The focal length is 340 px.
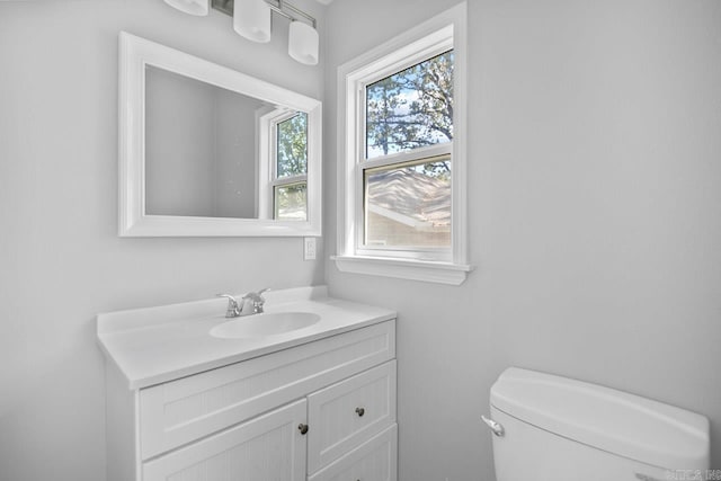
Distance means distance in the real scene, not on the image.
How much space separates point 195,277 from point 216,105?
728mm

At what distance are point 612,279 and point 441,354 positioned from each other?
25.9 inches

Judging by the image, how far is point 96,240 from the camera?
115 centimetres

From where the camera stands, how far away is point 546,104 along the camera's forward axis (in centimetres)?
106

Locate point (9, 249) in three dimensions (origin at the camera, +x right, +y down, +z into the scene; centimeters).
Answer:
(-105, 3, 100)

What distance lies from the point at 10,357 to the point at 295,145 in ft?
4.26

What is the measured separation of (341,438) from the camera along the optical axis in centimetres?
125

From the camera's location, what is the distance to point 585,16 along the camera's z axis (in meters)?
0.98

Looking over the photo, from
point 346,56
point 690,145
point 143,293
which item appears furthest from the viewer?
point 346,56

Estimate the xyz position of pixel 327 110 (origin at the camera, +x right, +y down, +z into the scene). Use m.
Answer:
(-0.18, -0.72, 1.85)

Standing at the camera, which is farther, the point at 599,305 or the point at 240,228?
the point at 240,228

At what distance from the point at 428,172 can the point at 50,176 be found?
1.35 m

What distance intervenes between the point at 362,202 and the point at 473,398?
1.01m

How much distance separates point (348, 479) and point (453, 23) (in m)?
1.79

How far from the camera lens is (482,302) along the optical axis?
48.1 inches

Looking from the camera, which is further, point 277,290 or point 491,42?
point 277,290

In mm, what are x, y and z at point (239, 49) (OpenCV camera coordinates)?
(-546, -863, 1511)

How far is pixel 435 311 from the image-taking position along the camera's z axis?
1.36 metres

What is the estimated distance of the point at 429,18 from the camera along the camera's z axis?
54.1 inches

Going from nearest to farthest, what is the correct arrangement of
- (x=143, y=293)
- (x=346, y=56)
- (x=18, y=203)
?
(x=18, y=203)
(x=143, y=293)
(x=346, y=56)

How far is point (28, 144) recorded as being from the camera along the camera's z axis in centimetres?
103

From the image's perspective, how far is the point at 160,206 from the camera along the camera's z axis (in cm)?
127

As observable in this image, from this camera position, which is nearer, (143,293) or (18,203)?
(18,203)
